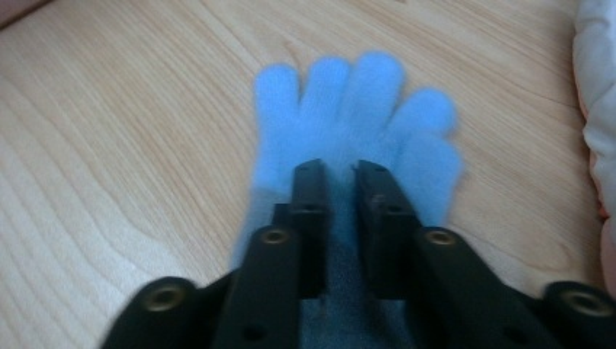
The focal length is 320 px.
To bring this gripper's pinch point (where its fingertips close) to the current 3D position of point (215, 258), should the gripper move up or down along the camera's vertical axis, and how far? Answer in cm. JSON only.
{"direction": "down", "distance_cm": 2.0}

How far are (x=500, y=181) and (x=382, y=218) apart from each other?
0.231 ft

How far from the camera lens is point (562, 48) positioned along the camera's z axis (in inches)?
5.39

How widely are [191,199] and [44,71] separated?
101 mm

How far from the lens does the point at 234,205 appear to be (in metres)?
0.12

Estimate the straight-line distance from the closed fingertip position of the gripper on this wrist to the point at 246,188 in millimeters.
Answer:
32

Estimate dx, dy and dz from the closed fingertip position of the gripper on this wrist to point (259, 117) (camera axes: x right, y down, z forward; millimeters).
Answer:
(-28, -31, 12)

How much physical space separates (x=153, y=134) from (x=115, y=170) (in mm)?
20

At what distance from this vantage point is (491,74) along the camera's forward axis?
133mm

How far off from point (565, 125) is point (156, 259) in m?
0.16

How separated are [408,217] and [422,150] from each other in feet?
0.12

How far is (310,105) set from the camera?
11.1cm

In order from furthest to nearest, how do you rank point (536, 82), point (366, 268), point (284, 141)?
1. point (536, 82)
2. point (284, 141)
3. point (366, 268)

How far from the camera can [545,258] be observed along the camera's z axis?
4.08 inches

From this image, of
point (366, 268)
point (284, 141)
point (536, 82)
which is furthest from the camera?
point (536, 82)

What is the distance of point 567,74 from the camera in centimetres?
13.1

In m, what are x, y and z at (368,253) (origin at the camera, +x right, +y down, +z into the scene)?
(0.015, 0.019, 0.076)

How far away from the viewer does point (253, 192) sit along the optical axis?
110 millimetres

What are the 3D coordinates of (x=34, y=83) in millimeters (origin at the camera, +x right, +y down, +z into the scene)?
(-124, -42, 142)

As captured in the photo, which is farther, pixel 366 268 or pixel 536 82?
pixel 536 82

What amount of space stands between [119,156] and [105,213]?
0.077 ft

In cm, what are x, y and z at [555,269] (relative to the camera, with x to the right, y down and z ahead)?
(8.1, 3.1, 10.2)

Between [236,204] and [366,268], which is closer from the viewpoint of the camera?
[366,268]

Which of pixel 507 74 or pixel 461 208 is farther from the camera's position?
pixel 507 74

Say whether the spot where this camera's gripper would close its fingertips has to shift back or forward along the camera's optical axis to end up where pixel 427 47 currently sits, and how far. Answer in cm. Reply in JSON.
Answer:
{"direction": "forward", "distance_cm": 2.8}

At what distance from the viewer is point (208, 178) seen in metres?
0.12

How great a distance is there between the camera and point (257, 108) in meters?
0.13
